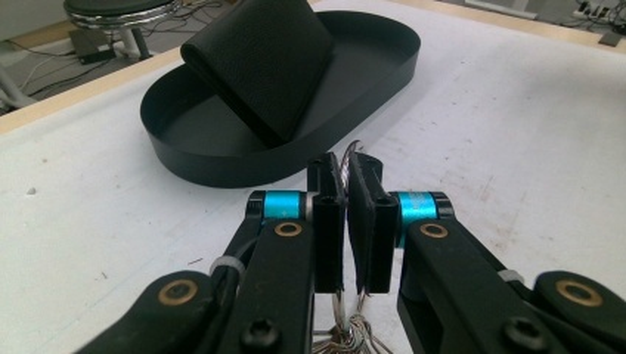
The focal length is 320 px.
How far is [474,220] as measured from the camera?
0.203 m

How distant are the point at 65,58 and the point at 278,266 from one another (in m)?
2.294

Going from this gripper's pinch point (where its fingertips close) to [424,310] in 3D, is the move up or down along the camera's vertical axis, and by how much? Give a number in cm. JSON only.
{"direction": "down", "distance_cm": 2.9}

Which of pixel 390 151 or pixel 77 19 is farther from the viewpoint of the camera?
pixel 77 19

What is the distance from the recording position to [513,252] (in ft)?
0.610

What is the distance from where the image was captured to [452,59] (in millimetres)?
361

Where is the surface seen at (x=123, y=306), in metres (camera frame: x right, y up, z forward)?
(-0.099, -0.067, 0.165)

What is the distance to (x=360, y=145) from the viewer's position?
25.4 centimetres

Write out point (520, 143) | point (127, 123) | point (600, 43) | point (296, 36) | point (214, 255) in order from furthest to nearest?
point (600, 43) → point (296, 36) → point (127, 123) → point (520, 143) → point (214, 255)

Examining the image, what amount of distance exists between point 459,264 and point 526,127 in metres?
0.267

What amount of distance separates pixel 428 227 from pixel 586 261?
173 millimetres

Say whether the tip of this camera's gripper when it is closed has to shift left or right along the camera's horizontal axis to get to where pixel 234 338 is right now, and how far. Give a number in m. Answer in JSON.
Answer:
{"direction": "left", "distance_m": 0.021}

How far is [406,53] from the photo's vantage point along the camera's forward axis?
356 mm

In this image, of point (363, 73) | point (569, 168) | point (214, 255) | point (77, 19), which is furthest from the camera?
point (77, 19)

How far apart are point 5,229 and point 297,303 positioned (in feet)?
0.790

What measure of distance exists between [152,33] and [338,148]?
2252 mm

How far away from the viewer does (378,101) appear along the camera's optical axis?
28.4cm

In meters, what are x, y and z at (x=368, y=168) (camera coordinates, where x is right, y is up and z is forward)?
(0.016, 0.002, 0.096)

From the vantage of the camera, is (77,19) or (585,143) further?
(77,19)

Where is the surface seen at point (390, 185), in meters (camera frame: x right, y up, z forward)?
(0.054, -0.006, 0.225)

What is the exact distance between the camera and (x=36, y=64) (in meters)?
1.723

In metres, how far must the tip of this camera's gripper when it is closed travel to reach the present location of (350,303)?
0.084

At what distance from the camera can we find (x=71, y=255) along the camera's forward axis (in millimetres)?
186

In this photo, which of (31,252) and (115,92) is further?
(115,92)

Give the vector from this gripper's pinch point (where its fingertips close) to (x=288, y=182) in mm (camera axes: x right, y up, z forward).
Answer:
(-27, -2, 116)

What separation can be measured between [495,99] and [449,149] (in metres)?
0.099

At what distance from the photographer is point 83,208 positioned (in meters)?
0.211
